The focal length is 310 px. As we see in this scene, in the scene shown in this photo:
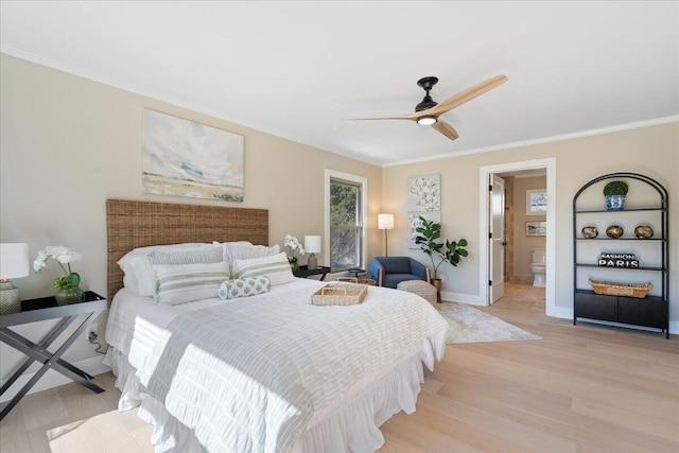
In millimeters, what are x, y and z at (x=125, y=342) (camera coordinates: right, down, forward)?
(-1540, 833, 2215)

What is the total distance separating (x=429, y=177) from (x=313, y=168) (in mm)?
2162

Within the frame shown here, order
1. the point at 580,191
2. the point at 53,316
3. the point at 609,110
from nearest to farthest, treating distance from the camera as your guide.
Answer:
the point at 53,316 → the point at 609,110 → the point at 580,191

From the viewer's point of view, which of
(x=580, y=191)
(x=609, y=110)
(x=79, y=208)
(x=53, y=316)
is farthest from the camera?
(x=580, y=191)

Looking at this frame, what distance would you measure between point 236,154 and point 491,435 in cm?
343

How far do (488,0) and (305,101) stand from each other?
5.92 ft

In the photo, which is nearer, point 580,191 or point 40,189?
point 40,189

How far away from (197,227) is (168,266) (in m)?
0.93

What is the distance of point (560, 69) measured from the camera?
247 cm

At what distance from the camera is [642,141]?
377cm

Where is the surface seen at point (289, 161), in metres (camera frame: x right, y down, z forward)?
(-0.69, -0.89, 4.21)

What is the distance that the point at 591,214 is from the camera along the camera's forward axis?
407cm

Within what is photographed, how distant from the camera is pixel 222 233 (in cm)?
339

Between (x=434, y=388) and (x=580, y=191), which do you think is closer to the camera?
(x=434, y=388)

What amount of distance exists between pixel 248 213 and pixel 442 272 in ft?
11.4

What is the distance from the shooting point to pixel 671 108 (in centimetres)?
333

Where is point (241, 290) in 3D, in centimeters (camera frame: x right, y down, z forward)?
(-78, 50, 244)

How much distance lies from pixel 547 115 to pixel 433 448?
3.56 m

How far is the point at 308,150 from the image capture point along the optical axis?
177 inches

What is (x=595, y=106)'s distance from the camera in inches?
128

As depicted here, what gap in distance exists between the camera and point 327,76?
259 cm

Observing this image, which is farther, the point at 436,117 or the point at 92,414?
the point at 436,117

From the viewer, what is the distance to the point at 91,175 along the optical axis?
2572 mm
